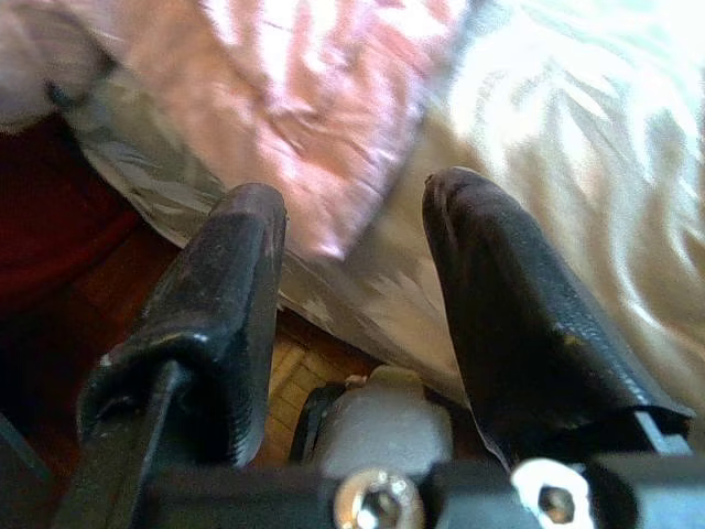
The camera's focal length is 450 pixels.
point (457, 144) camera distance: 19.8 cm.
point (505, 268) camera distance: 6.2 cm.
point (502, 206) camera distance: 7.3 cm.
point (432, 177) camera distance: 10.0 cm.
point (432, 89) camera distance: 18.8 cm.
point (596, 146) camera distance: 19.4 cm.
